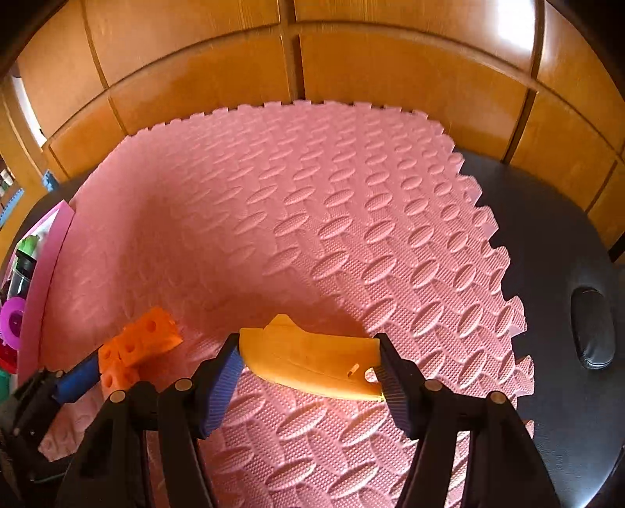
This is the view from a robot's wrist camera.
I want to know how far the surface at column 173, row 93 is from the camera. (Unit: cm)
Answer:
28.3
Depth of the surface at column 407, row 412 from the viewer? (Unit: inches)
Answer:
2.5
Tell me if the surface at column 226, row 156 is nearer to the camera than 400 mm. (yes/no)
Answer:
yes
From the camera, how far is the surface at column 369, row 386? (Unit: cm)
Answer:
9.2
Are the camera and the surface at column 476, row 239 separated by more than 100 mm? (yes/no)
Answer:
yes
